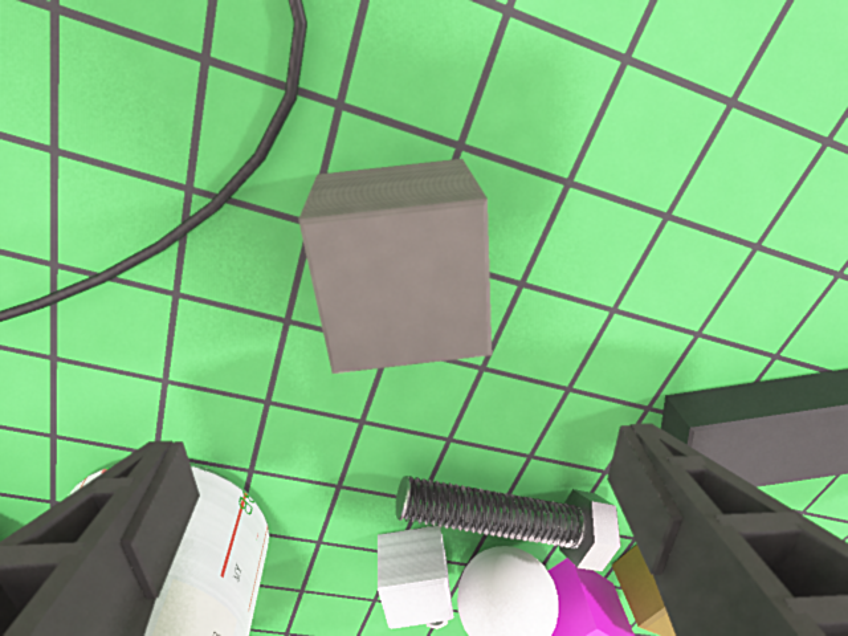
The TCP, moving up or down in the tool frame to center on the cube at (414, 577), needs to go 9.4 cm down.
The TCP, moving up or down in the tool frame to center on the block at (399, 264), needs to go 4.0 cm up.
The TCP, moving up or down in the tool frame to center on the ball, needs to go 9.9 cm down.
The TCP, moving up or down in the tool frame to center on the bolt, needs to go 7.1 cm down.
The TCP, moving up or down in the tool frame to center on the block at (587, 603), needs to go 11.9 cm down.
